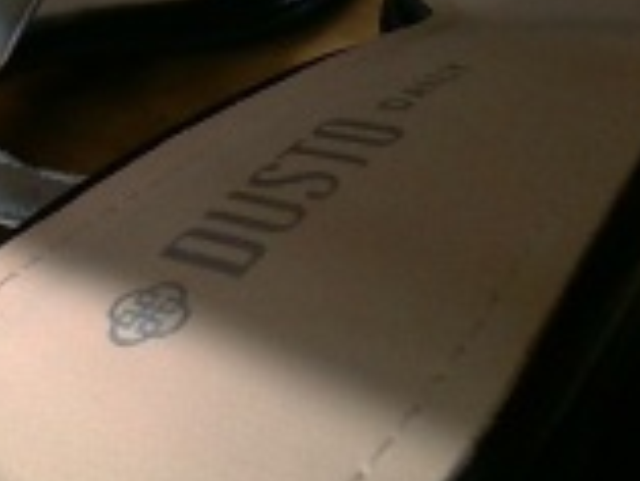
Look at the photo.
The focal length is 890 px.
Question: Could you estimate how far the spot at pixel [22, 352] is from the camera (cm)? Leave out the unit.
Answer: 6.9

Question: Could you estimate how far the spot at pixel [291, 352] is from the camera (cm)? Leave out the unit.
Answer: 6.9

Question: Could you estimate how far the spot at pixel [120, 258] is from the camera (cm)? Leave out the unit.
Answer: 7.9

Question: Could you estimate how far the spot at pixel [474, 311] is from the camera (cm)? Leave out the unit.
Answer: 7.2

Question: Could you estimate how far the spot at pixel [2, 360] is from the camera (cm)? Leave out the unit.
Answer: 6.9

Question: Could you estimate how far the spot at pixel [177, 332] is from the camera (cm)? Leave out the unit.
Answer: 7.0

